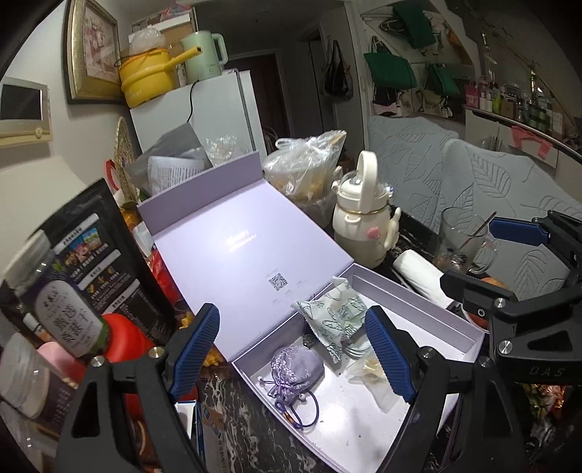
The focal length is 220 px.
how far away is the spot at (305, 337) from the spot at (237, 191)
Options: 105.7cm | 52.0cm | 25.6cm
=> 25.6cm
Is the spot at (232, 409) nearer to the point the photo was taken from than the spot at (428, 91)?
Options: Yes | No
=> Yes
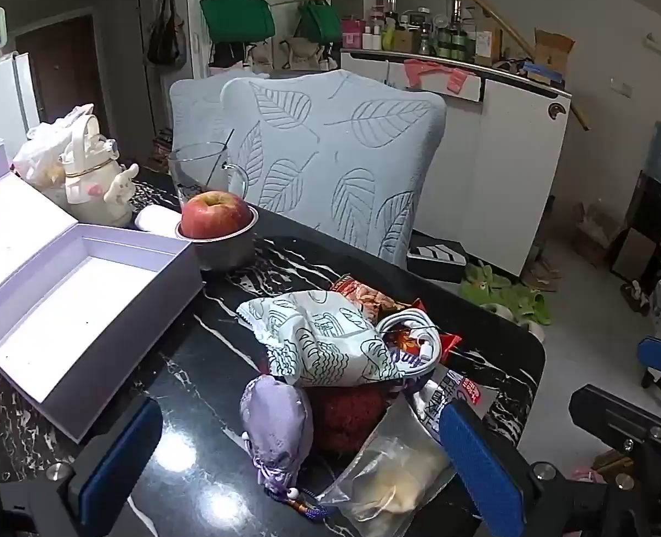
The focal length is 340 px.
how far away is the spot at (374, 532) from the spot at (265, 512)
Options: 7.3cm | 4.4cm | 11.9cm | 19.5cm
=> 7.3cm
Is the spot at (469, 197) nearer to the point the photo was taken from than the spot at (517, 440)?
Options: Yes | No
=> No
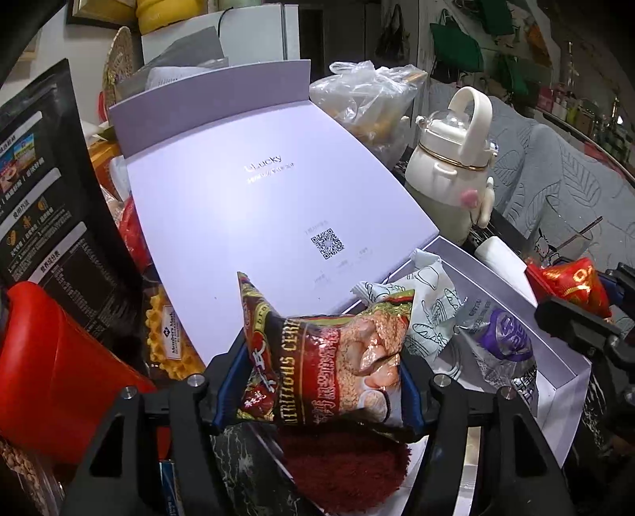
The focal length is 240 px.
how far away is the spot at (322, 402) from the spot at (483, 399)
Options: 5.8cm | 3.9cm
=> 5.8cm
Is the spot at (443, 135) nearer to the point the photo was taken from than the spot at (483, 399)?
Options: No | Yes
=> No
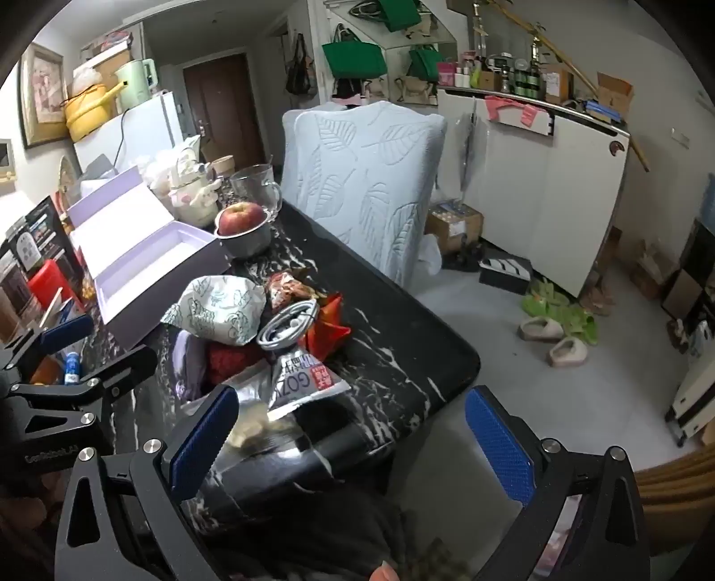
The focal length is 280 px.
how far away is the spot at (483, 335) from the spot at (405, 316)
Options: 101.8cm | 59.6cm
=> 101.8cm
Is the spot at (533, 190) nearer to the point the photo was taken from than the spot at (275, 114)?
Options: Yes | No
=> Yes
